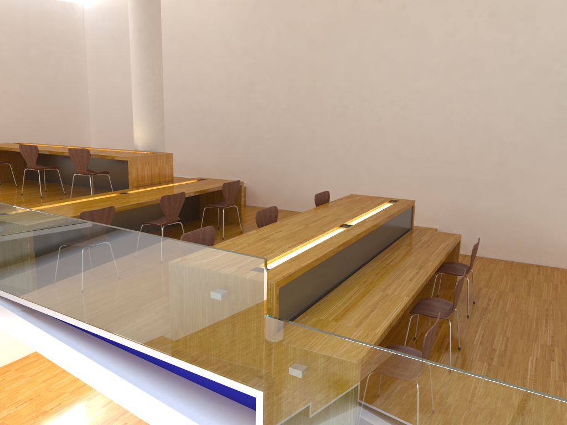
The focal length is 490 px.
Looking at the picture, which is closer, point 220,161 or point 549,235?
point 549,235

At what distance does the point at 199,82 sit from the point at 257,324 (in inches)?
253

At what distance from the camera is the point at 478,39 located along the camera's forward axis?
20.3 feet

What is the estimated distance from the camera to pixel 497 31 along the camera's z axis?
6061 mm

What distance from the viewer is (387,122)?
690cm

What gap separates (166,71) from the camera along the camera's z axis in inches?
339

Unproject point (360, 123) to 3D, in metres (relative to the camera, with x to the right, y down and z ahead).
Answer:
(1.11, -1.29, 7.09)

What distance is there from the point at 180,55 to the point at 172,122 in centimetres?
115

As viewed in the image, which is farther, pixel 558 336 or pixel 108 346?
pixel 558 336

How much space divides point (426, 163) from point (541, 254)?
1.85m

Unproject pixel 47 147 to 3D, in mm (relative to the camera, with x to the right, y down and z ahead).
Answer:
(-3411, -942, 7109)

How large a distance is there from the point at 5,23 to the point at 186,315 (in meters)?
7.43

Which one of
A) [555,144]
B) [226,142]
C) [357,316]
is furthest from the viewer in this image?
[226,142]

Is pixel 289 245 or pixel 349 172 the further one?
pixel 349 172

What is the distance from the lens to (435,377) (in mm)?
2173

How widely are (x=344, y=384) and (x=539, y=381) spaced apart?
74.2 inches

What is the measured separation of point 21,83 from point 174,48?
268cm

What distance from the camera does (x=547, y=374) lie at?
359 cm

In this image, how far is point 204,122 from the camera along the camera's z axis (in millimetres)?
8399

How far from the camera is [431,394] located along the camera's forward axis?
220 cm

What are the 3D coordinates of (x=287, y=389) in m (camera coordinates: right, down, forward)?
(0.02, 0.95, 2.65)

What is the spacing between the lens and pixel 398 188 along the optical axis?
698cm

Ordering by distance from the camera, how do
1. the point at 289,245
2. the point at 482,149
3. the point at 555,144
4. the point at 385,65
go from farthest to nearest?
the point at 385,65
the point at 482,149
the point at 555,144
the point at 289,245
